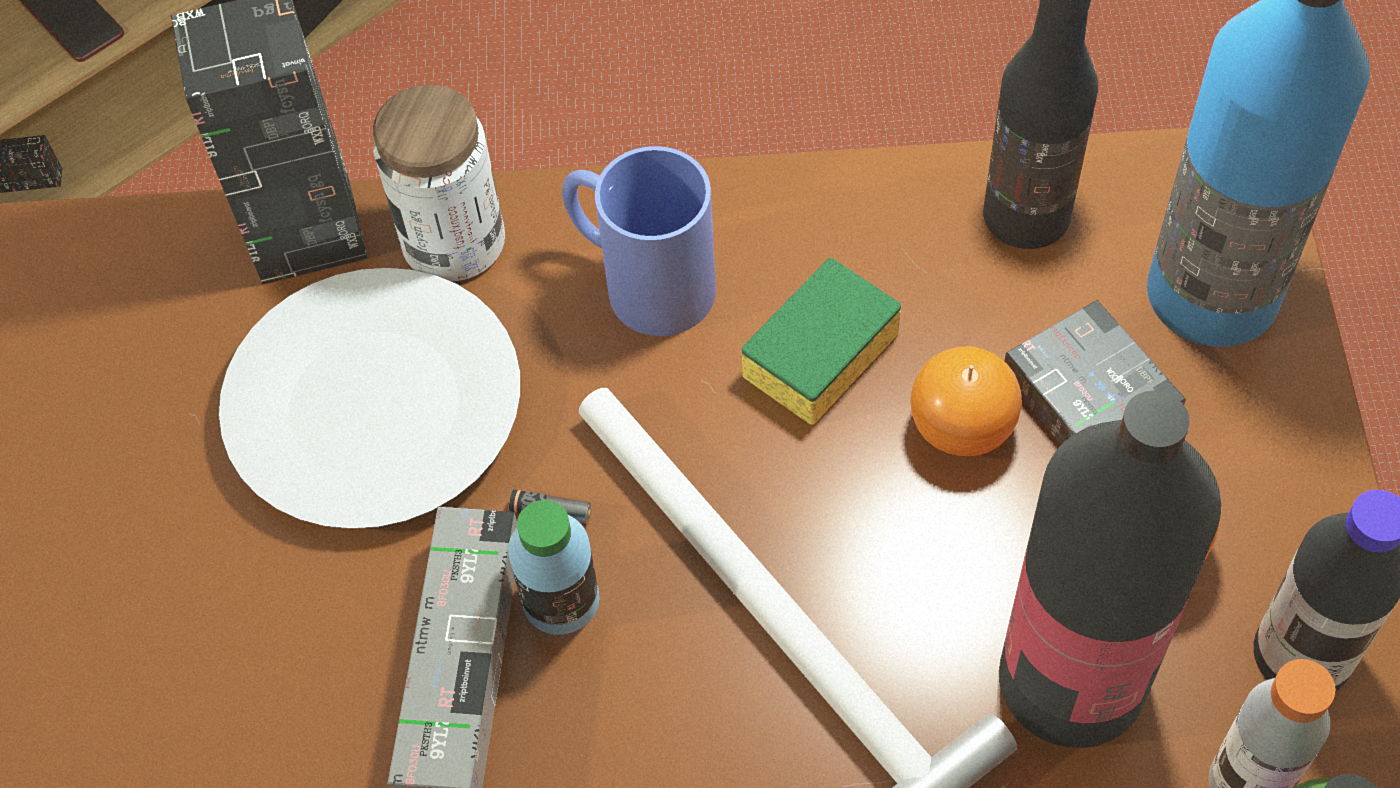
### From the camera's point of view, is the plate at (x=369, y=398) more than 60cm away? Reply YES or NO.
YES

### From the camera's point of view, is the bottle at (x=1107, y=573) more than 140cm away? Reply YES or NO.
NO

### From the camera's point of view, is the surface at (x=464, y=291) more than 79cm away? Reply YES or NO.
YES

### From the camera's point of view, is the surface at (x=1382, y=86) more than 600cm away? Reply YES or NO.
NO

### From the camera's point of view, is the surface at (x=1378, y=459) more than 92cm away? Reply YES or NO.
YES

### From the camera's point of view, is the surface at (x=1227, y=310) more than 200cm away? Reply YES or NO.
NO

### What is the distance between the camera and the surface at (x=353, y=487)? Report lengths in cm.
125cm

